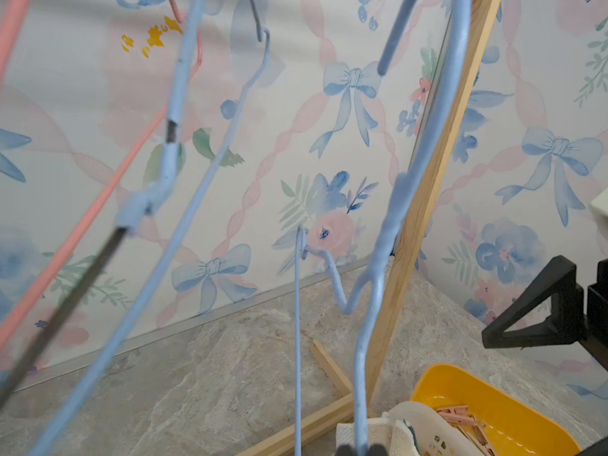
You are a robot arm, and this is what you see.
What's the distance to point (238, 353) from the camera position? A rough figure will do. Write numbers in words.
Six hundred three millimetres
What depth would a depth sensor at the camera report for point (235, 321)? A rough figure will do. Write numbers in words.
Six hundred sixty-seven millimetres
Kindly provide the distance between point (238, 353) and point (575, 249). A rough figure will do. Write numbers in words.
Six hundred fifty-two millimetres
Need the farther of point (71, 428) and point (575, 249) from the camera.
Point (575, 249)
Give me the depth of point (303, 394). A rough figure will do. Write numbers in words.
Five hundred forty-seven millimetres
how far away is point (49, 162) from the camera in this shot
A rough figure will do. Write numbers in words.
Four hundred seventy-six millimetres
